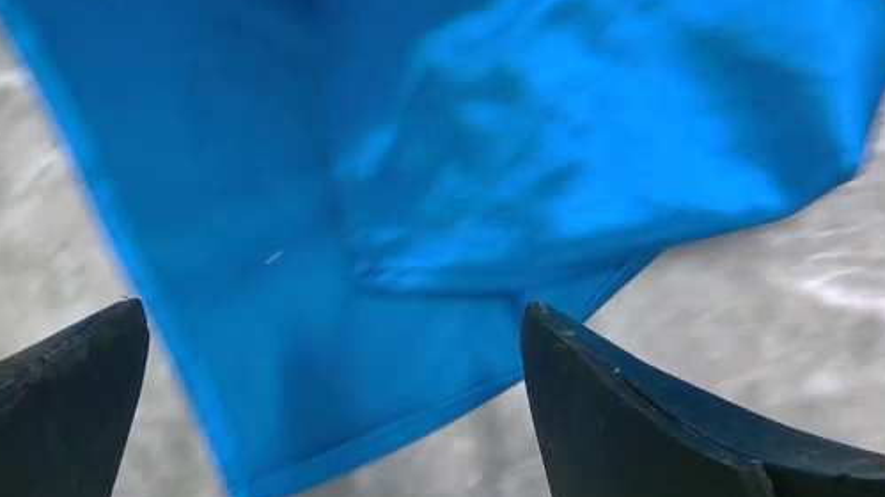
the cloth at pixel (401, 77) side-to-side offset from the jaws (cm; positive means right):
2
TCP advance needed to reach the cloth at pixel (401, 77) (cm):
9
